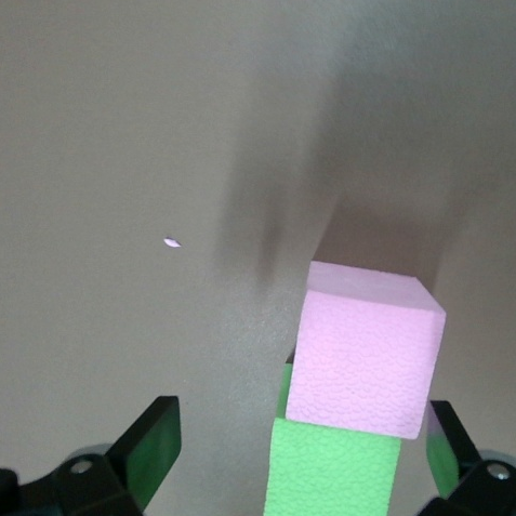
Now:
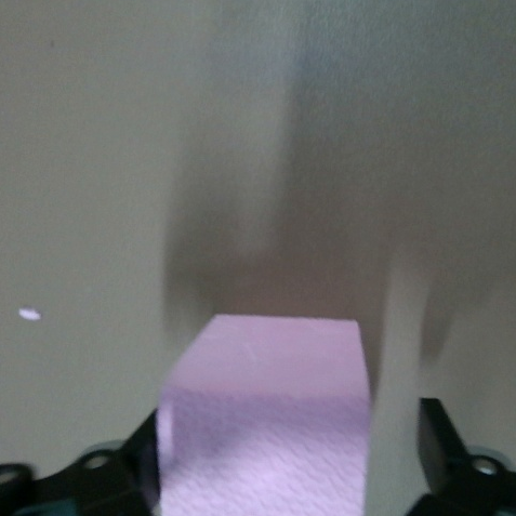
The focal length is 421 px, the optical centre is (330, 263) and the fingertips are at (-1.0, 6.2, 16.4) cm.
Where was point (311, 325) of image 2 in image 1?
[385, 275]
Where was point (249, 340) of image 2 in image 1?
[347, 277]
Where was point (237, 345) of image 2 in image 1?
[341, 278]
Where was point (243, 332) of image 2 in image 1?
[340, 272]
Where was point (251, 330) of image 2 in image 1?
[344, 272]
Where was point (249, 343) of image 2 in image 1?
[348, 278]
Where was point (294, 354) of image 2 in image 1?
[386, 289]
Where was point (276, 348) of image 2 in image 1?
[373, 285]
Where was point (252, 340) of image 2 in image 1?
[349, 277]
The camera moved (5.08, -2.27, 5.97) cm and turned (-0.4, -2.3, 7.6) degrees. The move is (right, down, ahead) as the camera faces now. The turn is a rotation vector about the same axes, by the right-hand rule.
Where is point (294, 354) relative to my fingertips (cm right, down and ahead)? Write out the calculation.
Match in image 1: (386, 289)
Lens distortion: small
Corrected for the turn = (386, 289) rotated by (0.4, 2.3, -7.6) degrees = (406, 277)
Disparity in x = 406 − 294 = 112 px
Pixels from centre = 406 − 330 = 76 px
Depth = (focal length × move right − pixels from centre × move ahead) / disparity = (421 × 5.08 − 76 × 5.97) / 112 = (2138.68 − 453.72) / 112 = 1684.96 / 112 = 15.0 cm
Right of the camera = (x − centre x) × depth / focal length = (294 − 330) × 15.0 / 421 = -1.3 cm
Down from the camera = (y − centre y) × depth / focal length = (354 − 263) × 15.0 / 421 = 3.2 cm
From the fingertips = (right, down, depth) − fingertips = (-1.3, 3.2, 15.0) − (-1.0, 6.2, 16.4) = (-0.3, -3.0, -1.4) cm
If I closed now, would that point be between the fingertips? no
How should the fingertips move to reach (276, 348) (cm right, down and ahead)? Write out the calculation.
Match in image 1: (373, 285)
Lens distortion: small
Corrected for the turn = (373, 285) rotated by (0.4, 2.3, -7.6) degrees = (392, 275)
Disparity in x = 392 − 276 = 116 px
Pixels from centre = 392 − 330 = 62 px
Depth = (focal length × move right − pixels from centre × move ahead) / disparity = (421 × 5.08 − 62 × 5.97) / 116 = (2138.68 − 370.14) / 116 = 1768.54 / 116 = 15.2 cm
Right of the camera = (x − centre x) × depth / focal length = (276 − 330) × 15.2 / 421 = -1.9 cm
Down from the camera = (y − centre y) × depth / focal length = (348 − 263) × 15.2 / 421 = 3.1 cm
From the fingertips = (right, down, depth) − fingertips = (-1.9, 3.1, 15.2) − (-1.0, 6.2, 16.4) = (-0.9, -3.1, -1.2) cm
If I closed now, would that point be between the fingertips? no
